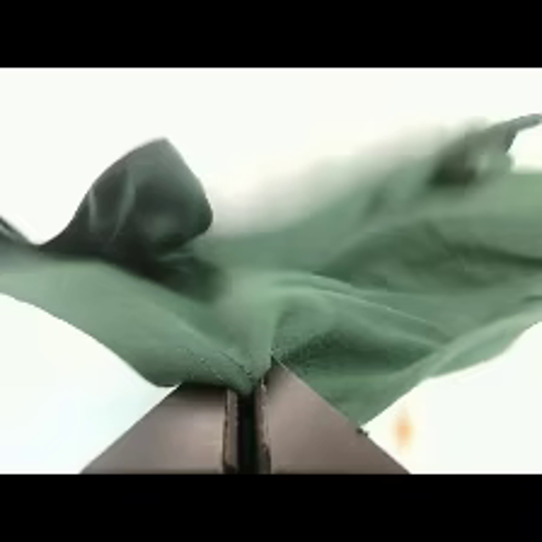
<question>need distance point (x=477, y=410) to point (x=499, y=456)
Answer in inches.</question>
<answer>2.6 inches</answer>
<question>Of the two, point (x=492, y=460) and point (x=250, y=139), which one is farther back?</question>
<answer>point (x=492, y=460)</answer>
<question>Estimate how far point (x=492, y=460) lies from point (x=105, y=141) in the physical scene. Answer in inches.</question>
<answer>22.6 inches</answer>
